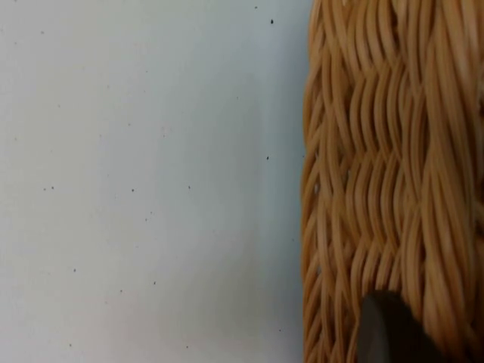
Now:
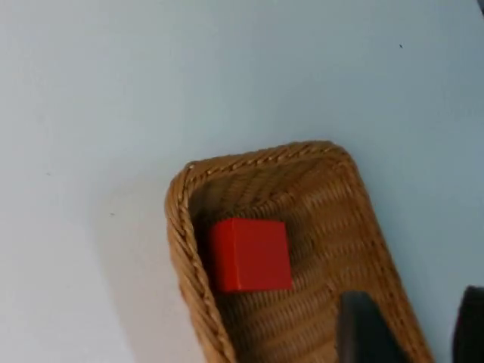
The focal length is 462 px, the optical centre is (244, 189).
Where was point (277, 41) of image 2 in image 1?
out of view
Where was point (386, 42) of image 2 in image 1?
out of view
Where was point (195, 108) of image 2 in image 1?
out of view
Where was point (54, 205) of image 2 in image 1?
out of view
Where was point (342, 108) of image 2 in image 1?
out of view
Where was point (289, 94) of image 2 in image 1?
out of view
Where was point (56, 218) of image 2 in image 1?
out of view
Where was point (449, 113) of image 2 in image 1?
out of view
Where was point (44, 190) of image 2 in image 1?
out of view
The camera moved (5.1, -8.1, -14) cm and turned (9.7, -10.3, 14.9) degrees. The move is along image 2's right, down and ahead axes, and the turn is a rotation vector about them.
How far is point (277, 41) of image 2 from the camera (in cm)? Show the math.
Same point in image 1: out of view, so can't triangulate
Depth by eye: about 49.5 cm
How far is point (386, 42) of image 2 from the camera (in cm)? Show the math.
Same point in image 1: out of view, so can't triangulate
Depth by eye: about 60.3 cm
